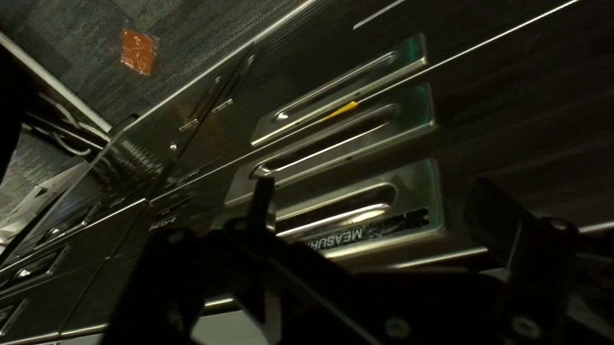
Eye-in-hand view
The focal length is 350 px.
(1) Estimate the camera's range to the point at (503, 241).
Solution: Approx. 13.2cm.
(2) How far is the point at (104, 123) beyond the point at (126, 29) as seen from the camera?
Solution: Approx. 30.9cm.
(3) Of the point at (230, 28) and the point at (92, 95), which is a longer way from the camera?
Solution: The point at (92, 95).
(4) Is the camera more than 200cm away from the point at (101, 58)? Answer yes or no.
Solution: No.
